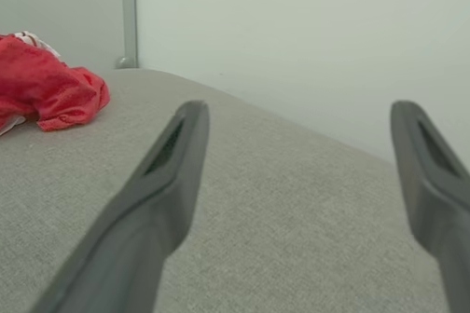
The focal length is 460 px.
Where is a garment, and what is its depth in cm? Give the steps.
Location: (5, 89)
Edges: (3, 35), (8, 132)
Size in the image = √((8 - 3)² + (132 - 35)²) = 97 px
Physical size ≈ 9.8 cm
Distance from the camera = focal length × physical size / size in the image = 460 × 9.8 / 97 = 46.5 cm
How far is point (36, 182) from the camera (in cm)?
38.0
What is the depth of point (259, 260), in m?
0.323
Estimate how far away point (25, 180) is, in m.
0.381
